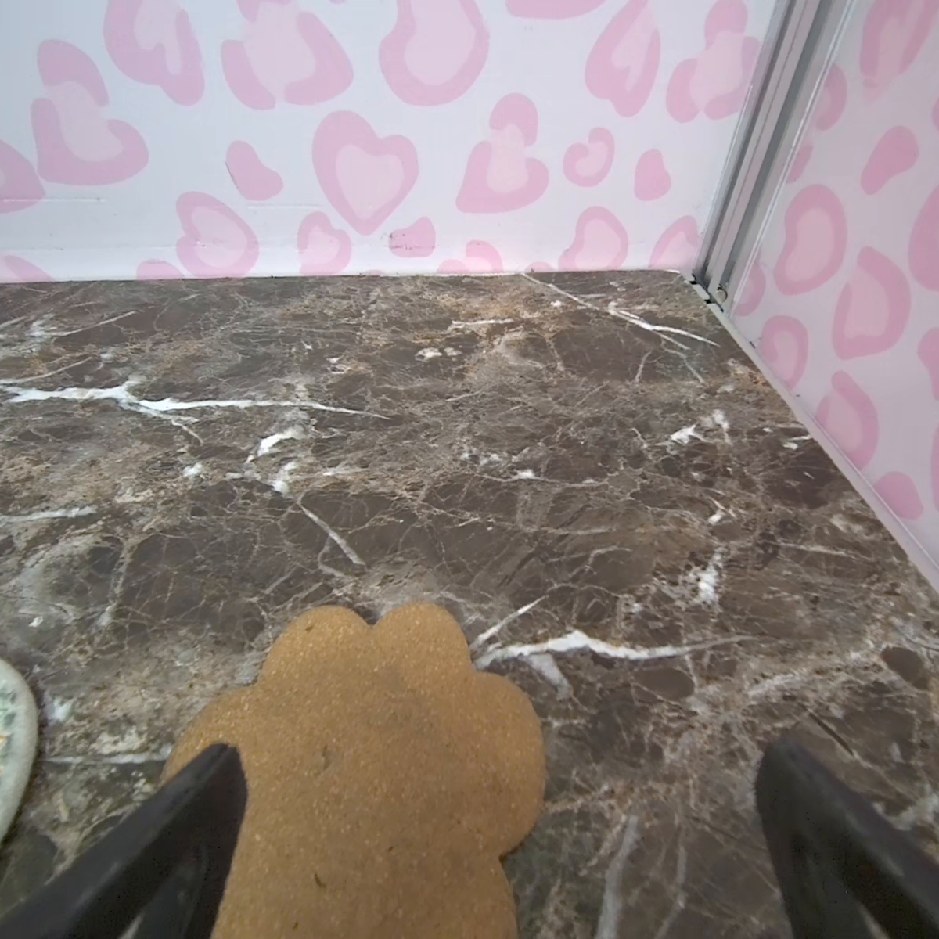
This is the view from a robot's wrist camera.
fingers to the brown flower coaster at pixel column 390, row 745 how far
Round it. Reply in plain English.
From the fingertips, the distance to the brown flower coaster at pixel column 390, row 745 comes to 4 in.
